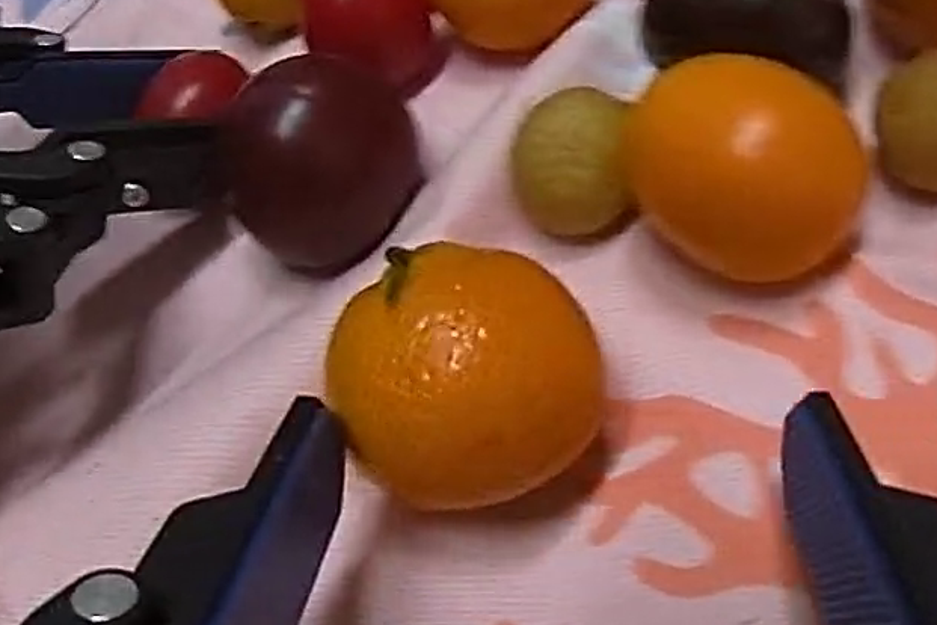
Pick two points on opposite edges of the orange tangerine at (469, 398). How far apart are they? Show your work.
Actual span ≈ 3.7 cm
Edge pixels: (422, 246), (503, 503)
Span in pixels = sqrt((503 - 422)^2 + (503 - 246)^2) = 269 px
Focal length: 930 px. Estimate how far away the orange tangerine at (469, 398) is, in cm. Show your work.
Depth = focal length * actual span / span in pixels = 930 * 3.7 / 269 = 12.8 cm
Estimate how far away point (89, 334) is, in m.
0.186
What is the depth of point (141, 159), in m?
0.166
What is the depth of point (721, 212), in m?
0.139
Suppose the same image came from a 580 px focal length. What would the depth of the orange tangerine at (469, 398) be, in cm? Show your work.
Depth = focal length * actual span / span in pixels = 580 * 3.7 / 269 = 8.0 cm
